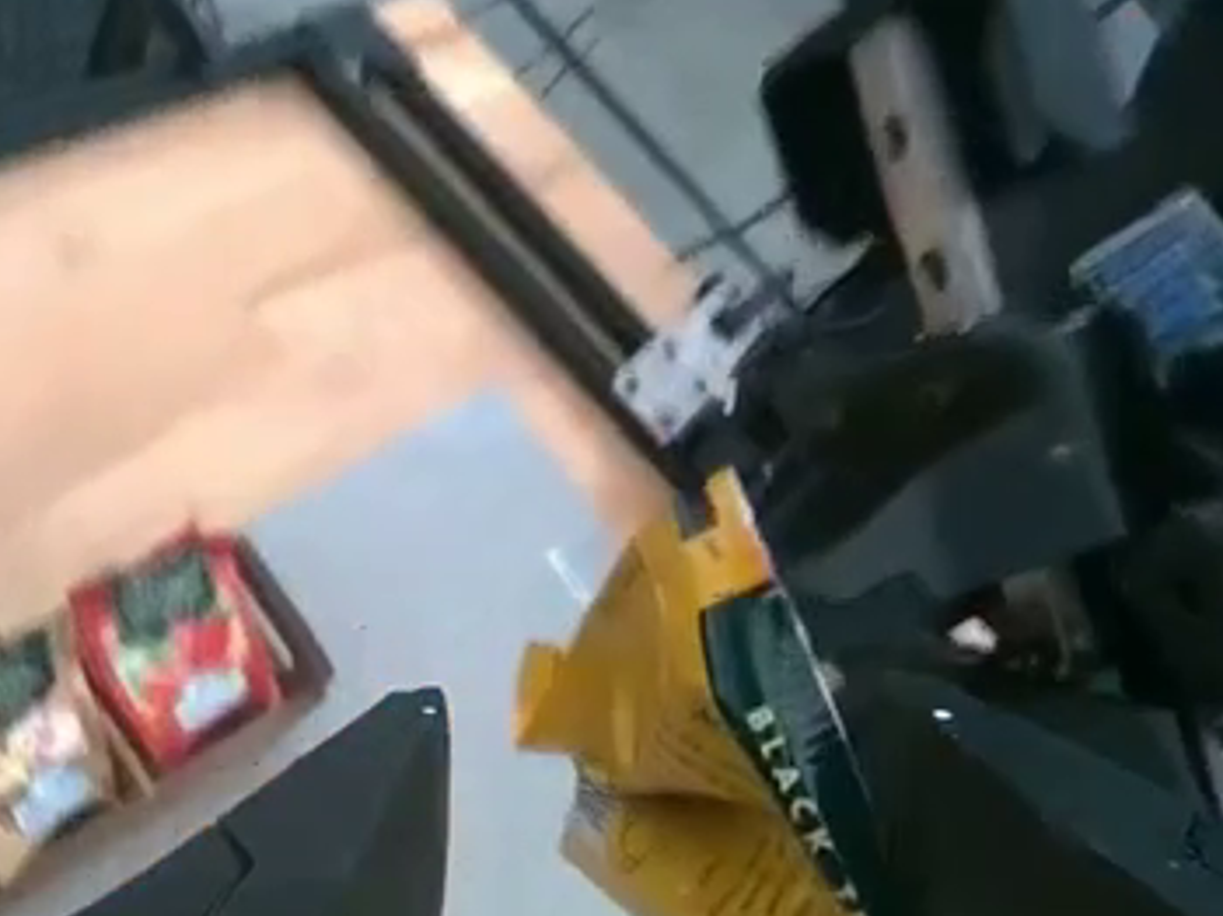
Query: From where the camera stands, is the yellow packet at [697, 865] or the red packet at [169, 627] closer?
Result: yellow packet
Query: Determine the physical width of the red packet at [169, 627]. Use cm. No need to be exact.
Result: 7
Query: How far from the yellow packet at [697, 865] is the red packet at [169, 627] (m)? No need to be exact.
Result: 0.35
